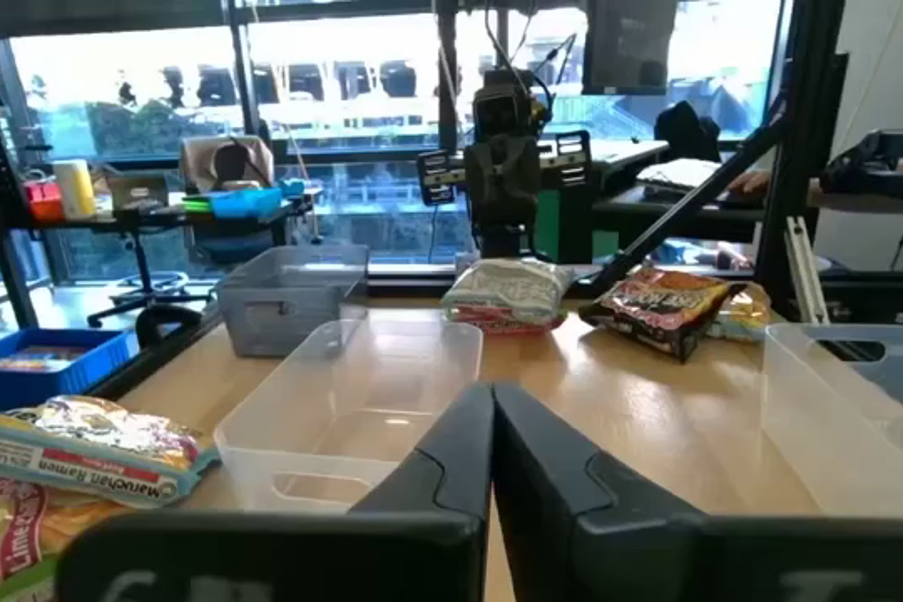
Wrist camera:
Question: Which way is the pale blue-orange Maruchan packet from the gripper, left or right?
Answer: left

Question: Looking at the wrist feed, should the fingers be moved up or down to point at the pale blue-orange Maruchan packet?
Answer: down

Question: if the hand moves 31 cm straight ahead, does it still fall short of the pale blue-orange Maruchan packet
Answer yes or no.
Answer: no

